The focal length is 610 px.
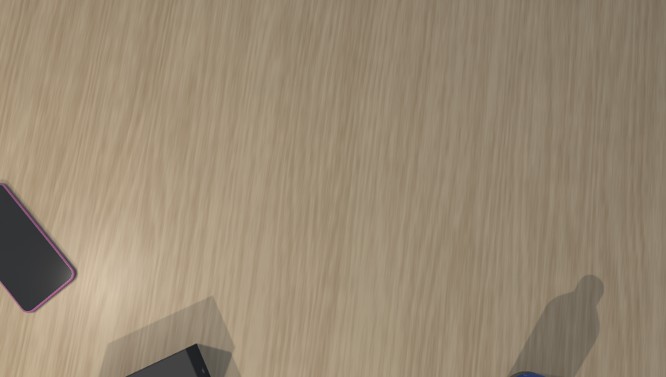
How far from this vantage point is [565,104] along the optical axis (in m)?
0.80

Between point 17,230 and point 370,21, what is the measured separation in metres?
0.51

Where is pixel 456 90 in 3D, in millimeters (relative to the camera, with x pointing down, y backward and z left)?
(-127, -795, -160)

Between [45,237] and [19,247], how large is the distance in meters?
0.03

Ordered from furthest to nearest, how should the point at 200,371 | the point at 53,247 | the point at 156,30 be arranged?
the point at 156,30
the point at 53,247
the point at 200,371

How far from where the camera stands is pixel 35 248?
2.387 ft

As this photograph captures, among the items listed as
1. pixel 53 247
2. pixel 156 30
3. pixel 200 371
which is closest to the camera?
pixel 200 371

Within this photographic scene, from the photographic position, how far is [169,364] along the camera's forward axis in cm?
65.4

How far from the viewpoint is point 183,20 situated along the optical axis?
0.79 m

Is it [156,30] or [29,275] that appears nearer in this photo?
[29,275]

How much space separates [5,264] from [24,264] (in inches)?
0.83

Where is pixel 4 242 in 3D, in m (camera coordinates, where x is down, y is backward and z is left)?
(0.063, -0.727, 0.389)

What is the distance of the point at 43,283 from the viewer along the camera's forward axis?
0.72 m

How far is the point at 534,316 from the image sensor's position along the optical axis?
0.75 m

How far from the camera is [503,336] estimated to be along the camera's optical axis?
0.75m

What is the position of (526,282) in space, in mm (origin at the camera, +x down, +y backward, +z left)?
(117, -760, -239)

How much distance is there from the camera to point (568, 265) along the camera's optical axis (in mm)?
766

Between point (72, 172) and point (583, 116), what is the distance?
65.2 cm

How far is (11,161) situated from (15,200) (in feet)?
0.17

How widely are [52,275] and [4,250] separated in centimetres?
6.4

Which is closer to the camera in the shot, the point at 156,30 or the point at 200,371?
the point at 200,371

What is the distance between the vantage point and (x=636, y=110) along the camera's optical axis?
804 millimetres

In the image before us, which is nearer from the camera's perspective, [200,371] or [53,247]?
[200,371]
